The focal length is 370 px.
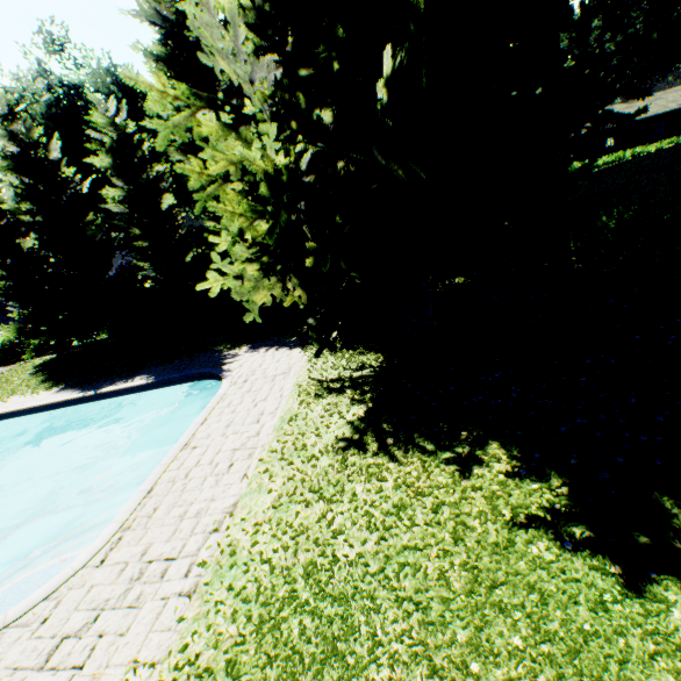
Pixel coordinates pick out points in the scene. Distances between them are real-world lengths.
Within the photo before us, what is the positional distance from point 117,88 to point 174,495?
4387 centimetres

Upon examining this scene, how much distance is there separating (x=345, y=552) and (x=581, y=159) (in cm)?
5542

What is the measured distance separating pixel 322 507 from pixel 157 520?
331 centimetres

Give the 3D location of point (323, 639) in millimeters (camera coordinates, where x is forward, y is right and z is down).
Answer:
(4225, -194, 3479)

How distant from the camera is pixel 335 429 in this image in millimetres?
8258

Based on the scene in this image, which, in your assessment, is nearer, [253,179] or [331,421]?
[331,421]

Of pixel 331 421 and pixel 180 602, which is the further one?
pixel 331 421

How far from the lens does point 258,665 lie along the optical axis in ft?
13.6

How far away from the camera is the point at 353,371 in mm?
10744

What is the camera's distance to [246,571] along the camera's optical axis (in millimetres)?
5360

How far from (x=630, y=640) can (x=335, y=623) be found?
9.82 ft

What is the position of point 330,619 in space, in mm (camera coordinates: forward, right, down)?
(4379, -117, 3365)

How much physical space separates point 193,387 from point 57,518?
577 cm

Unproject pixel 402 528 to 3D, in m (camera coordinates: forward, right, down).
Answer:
(5.37, 0.91, 2.76)

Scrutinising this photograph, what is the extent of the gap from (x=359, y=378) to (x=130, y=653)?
7.12m

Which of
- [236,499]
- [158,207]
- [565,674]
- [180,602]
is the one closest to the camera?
[565,674]

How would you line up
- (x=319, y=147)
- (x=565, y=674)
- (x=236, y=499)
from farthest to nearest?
1. (x=236, y=499)
2. (x=319, y=147)
3. (x=565, y=674)

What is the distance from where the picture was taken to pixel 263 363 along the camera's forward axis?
13462 mm

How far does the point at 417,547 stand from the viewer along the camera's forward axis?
16.3 ft

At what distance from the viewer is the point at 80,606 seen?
5587 mm

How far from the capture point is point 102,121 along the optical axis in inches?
747

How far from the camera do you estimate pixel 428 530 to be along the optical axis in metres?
5.23

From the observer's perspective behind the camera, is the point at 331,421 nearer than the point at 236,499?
No
